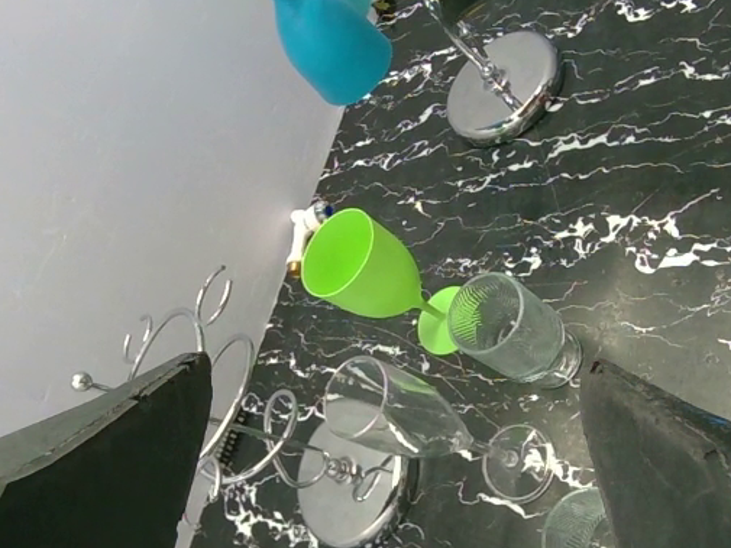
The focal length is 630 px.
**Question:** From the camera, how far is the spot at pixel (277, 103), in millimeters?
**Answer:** 873 millimeters

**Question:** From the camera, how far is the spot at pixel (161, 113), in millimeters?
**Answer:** 757 millimeters

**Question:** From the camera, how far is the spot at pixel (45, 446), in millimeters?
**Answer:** 92 millimeters

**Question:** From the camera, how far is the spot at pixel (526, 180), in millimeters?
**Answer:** 649 millimeters

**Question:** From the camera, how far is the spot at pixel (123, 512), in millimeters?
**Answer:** 106 millimeters

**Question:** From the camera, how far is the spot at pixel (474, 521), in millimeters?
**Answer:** 528 millimeters

